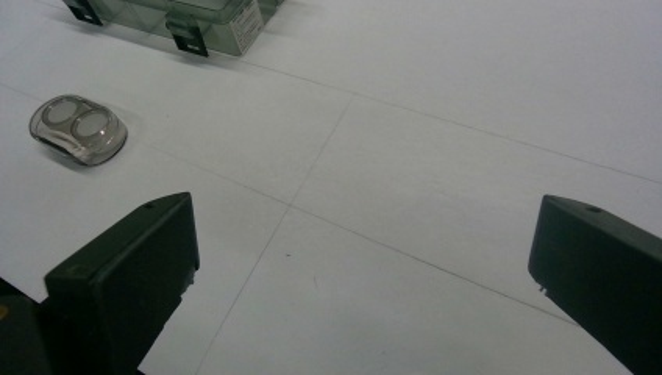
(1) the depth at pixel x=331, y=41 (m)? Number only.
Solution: 0.262
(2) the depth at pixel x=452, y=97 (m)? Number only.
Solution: 0.226
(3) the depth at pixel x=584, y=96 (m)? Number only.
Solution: 0.217
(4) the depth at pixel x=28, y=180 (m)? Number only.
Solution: 0.230
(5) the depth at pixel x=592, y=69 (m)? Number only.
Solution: 0.227
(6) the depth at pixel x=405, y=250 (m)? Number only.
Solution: 0.182
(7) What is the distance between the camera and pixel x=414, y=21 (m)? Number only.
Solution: 0.265
